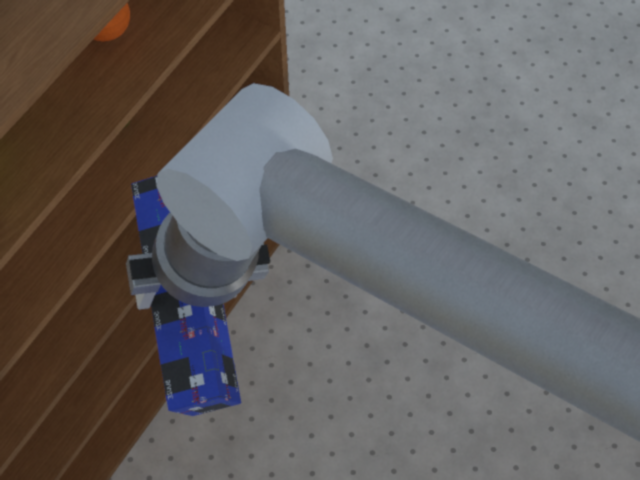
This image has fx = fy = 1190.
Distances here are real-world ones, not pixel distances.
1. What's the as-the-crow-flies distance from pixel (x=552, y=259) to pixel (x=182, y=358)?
113.6 cm.
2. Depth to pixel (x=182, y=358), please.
88.3 cm.
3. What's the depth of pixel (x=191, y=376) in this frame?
87.8 cm.
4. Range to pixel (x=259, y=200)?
66.6 cm.
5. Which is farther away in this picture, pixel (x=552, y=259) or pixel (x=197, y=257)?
Pixel (x=552, y=259).
